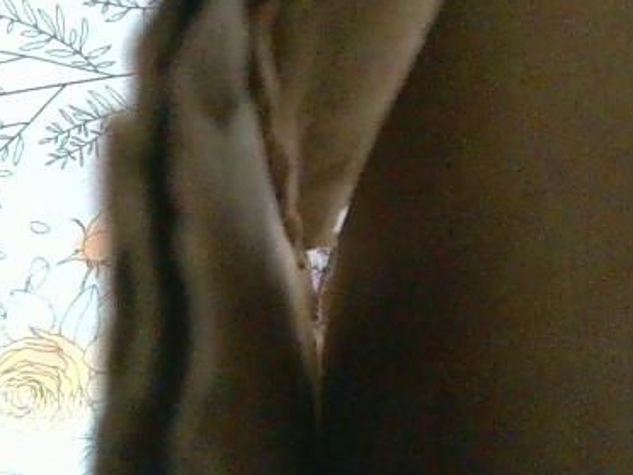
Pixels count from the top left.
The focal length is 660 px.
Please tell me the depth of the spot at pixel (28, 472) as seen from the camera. 21.7 centimeters.
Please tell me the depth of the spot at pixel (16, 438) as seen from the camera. 21.3 centimeters.
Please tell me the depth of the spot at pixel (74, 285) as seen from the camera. 21.6 centimeters.
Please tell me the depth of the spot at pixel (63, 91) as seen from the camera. 20.4 centimeters.
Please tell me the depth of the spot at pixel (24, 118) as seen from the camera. 19.9 centimeters.
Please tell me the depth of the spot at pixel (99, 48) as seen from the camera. 20.8 centimeters.
